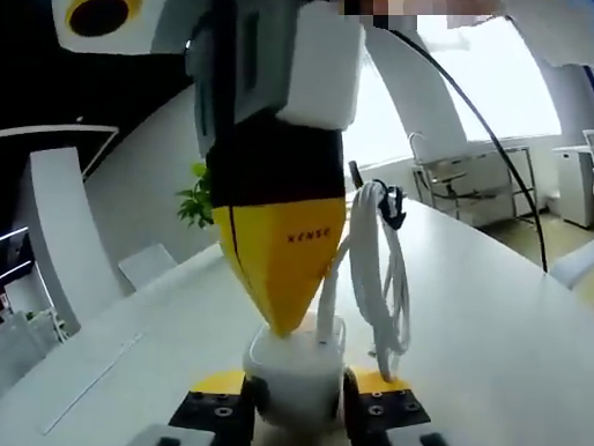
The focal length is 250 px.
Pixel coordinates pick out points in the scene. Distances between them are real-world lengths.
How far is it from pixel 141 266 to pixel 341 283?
132.1 cm

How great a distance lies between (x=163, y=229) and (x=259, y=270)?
2.937 meters

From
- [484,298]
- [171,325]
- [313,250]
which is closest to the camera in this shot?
[313,250]

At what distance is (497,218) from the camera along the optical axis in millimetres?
1739

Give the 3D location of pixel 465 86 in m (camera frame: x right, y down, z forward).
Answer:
(1.631, -1.435, 1.705)

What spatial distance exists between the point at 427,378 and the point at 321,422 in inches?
3.09

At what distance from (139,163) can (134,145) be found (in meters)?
0.273

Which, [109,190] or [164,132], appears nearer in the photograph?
[164,132]

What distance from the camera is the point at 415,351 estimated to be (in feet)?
0.458

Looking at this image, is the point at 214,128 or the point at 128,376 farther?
the point at 128,376

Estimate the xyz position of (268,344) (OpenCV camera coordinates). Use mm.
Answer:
(-11, 46, 84)

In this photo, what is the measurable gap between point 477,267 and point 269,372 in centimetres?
24.1

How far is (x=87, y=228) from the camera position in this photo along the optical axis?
195.7 centimetres

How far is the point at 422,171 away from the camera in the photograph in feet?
6.139

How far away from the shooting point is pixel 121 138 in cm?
246.6

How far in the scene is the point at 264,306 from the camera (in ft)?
0.243

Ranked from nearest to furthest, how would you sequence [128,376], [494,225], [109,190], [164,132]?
1. [128,376]
2. [494,225]
3. [164,132]
4. [109,190]

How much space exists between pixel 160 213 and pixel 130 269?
1623mm

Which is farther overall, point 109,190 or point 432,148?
point 109,190

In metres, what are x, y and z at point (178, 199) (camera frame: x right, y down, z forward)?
(-1.298, -0.294, 2.466)

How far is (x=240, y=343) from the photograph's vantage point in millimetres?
235

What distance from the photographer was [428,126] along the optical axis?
1884 millimetres

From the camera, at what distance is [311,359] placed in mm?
75
